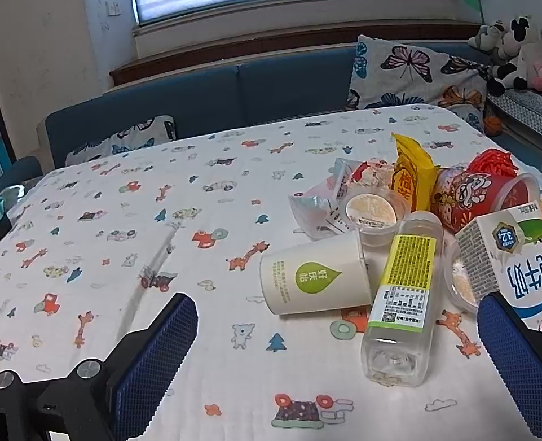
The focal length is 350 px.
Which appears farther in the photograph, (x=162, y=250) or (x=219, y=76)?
(x=219, y=76)

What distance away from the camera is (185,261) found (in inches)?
15.23

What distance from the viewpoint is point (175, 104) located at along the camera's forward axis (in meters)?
1.423

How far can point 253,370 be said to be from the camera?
0.841 feet

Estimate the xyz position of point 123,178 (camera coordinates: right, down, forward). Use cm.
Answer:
(-28.8, -7.5, 62.7)

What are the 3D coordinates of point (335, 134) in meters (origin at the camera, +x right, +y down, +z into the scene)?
(0.117, -0.159, 0.621)

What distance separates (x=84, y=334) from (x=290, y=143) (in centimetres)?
46.3

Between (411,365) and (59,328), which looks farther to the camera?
(59,328)

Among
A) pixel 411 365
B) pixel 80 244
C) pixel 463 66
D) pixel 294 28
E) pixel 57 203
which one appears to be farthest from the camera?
pixel 294 28

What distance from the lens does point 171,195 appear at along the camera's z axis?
1.739 ft

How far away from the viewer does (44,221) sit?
54.6 centimetres

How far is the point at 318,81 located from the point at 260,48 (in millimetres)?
432

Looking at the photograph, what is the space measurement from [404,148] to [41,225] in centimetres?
60.2

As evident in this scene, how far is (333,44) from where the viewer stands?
1.525m

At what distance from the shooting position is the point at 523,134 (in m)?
1.065

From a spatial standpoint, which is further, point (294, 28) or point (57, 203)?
point (294, 28)

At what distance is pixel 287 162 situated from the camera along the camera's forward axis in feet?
1.798

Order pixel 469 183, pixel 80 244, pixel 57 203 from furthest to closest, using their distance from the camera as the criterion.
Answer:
1. pixel 57 203
2. pixel 80 244
3. pixel 469 183

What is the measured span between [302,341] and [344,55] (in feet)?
4.301

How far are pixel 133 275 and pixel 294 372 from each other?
0.751 ft

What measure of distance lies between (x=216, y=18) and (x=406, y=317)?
2102 mm

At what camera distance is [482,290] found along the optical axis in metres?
0.213

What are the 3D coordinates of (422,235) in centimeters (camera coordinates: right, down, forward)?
(12.7, 1.4, 27.4)
